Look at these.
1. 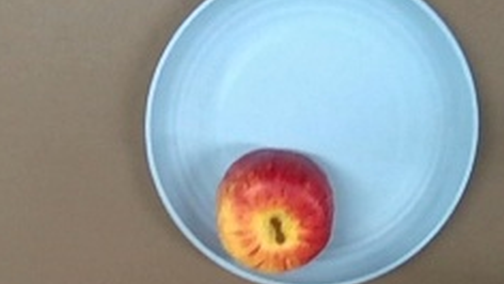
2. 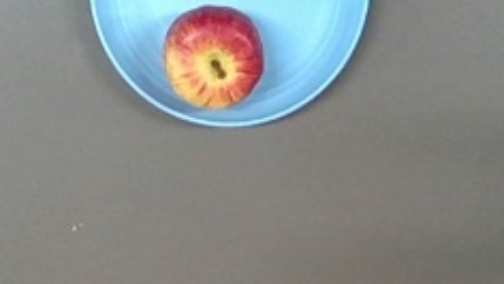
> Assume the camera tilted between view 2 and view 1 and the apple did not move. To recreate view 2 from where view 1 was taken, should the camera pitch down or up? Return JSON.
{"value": "down"}
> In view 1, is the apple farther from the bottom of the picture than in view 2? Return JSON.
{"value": "no"}
